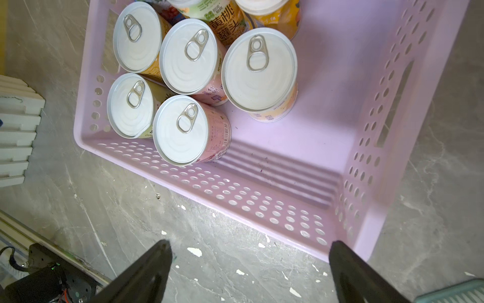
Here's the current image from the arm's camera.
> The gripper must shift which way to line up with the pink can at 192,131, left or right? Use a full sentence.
To bring the tool in line with the pink can at 192,131, nudge it left.
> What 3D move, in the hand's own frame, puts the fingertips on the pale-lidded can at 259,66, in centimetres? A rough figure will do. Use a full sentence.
The hand-frame displacement from the fingertips to the pale-lidded can at 259,66 is 1 centimetre right, 8 centimetres up and 12 centimetres forward.
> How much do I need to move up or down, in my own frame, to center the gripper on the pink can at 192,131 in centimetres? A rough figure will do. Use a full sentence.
Relative to where the jaws point in the wrist view, the pink can at 192,131 is 2 centimetres up.
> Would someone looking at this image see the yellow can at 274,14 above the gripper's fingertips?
Yes.
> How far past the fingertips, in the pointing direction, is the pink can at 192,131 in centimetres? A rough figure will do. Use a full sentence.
The pink can at 192,131 lies ahead of the gripper tips, along the gripper axis, by 12 centimetres.
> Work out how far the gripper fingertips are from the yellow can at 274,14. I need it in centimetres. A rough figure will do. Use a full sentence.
Distance from the claw tips to the yellow can at 274,14 is estimated at 19 centimetres.
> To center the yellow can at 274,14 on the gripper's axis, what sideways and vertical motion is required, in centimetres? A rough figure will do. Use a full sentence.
To center the yellow can at 274,14 on the tool axis, the gripper moves 3 centimetres right and 12 centimetres up.
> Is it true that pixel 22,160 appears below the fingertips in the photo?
No.
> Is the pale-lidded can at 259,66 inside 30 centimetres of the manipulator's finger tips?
yes
